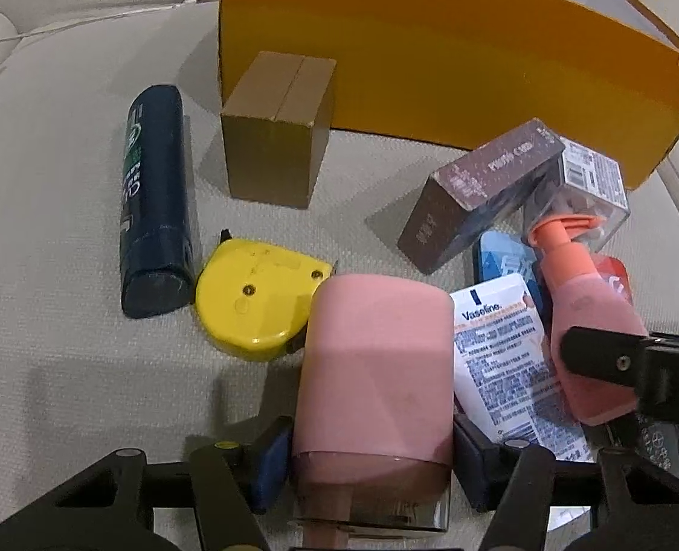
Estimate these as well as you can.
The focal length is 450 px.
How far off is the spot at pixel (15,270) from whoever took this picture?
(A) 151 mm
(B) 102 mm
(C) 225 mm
(C) 225 mm

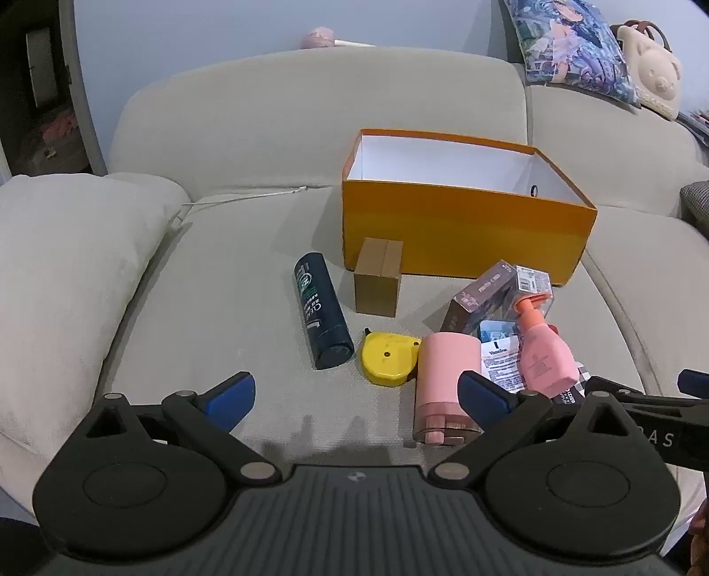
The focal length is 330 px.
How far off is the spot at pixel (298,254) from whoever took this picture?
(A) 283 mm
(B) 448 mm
(B) 448 mm

